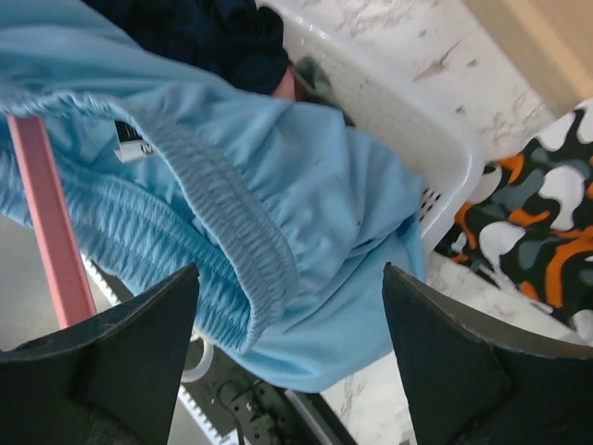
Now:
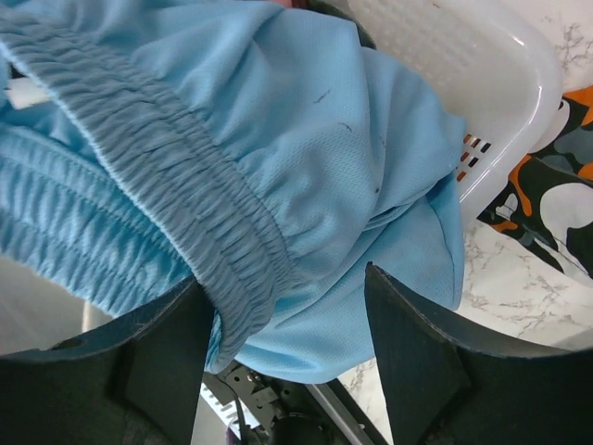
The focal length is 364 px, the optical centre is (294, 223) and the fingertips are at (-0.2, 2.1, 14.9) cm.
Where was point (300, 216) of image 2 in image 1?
[305, 240]
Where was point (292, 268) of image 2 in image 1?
[298, 279]
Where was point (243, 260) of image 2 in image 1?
[266, 268]
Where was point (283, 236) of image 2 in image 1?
[293, 254]
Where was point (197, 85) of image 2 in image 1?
[239, 151]
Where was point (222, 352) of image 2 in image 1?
[249, 333]
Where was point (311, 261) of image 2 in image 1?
[312, 274]
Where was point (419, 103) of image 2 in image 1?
[388, 166]
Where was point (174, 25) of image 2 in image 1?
[223, 112]
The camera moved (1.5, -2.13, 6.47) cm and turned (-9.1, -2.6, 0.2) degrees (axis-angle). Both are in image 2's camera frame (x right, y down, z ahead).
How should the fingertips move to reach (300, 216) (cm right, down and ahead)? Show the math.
In image 1: (305, 240)
Lens distortion: small
Without the rotation = (305, 240) rotated by (9.1, 2.6, -0.2) degrees = (322, 182)
Shift in y = 182 − 216 = -34 px
Pixels from centre = 182 − 223 = -41 px
Depth = (focal length × move down − pixels from centre × move ahead) / shift = (364 × (-2.13) − (-41) × 6.47) / (-34) = (-775.32 − (-265.27)) / (-34) = -510.05 / (-34) = 15.0 cm
Right of the camera = (x − centre x) × depth / focal length = (300 − 294) × 15.0 / 364 = 0.2 cm
Down from the camera = (y − centre y) × depth / focal length = (216 − 223) × 15.0 / 364 = -0.3 cm
Offset = (right, down, depth) − fingertips = (0.2, -0.3, 15.0) − (-0.2, 2.1, 14.9) = (0.4, -2.4, 0.1) cm
Between the fingers? no
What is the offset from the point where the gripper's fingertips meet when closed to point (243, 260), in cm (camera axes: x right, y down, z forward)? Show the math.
In image 1: (266, 268)
Lens distortion: small
Without the rotation = (266, 268) rotated by (9.1, 2.6, -0.2) degrees = (283, 210)
Shift in y = 210 − 260 = -50 px
Pixels from centre = 210 − 223 = -13 px
Depth = (focal length × move down − pixels from centre × move ahead) / shift = (364 × (-2.13) − (-13) × 6.47) / (-50) = (-775.32 − (-84.11)) / (-50) = -691.21 / (-50) = 13.8 cm
Right of the camera = (x − centre x) × depth / focal length = (243 − 294) × 13.8 / 364 = -1.9 cm
Down from the camera = (y − centre y) × depth / focal length = (260 − 223) × 13.8 / 364 = 1.4 cm
Offset = (right, down, depth) − fingertips = (-1.9, 1.4, 13.8) − (-0.2, 2.1, 14.9) = (-1.7, -0.7, -1.1) cm
Between the fingers? maybe
